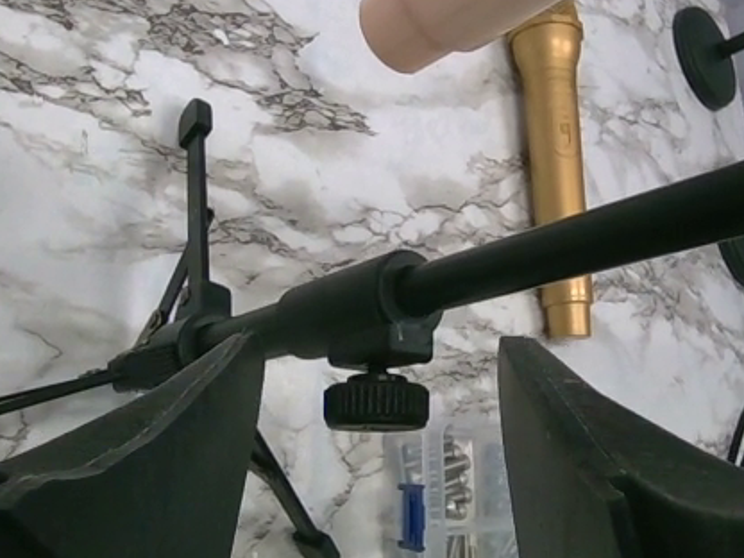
The gold metal microphone seen at (546, 43) sideways from the fingers: how far (centimetres)? No need to be exact. Reply in plain English. -> I'd say 9 cm to the right.
how far is the gold metal microphone seen at (546, 43) in front of gripper along the direction its pointing
Use centimetres. No need to be exact. Reply in plain English. -> Approximately 32 cm.
